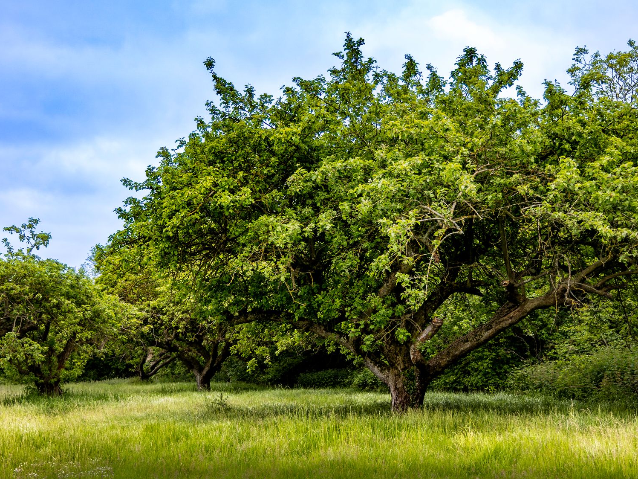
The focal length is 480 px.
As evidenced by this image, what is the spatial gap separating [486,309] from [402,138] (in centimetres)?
696

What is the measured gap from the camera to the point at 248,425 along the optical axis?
1104cm

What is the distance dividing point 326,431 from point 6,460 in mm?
5693

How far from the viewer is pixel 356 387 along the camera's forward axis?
1094 inches

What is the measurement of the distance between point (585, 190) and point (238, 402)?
15.2 meters

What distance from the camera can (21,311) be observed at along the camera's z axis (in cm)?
1724

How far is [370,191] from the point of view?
10.4 meters

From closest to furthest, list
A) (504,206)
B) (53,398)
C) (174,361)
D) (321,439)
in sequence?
1. (321,439)
2. (504,206)
3. (53,398)
4. (174,361)

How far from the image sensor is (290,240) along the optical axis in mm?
10497

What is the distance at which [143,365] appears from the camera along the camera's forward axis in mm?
37427

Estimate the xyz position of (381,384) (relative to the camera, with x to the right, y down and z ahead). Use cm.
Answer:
(351, 814, 2727)

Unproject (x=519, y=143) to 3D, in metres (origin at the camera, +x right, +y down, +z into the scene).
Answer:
(4.30, -2.06, 10.49)

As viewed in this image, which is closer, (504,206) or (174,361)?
(504,206)

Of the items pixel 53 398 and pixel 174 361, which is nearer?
pixel 53 398

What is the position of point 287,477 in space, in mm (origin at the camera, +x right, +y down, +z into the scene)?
(-443, 3362, 6832)

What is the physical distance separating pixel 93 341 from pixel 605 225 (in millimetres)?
21872

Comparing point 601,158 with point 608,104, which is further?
point 608,104

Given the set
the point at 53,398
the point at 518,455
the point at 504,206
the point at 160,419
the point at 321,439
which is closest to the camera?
the point at 518,455

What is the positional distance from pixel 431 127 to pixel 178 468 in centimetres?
828

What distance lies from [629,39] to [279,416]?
24143mm

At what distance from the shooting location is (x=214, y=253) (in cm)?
1346

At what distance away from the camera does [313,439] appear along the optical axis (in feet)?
30.5

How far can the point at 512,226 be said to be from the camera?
1294cm
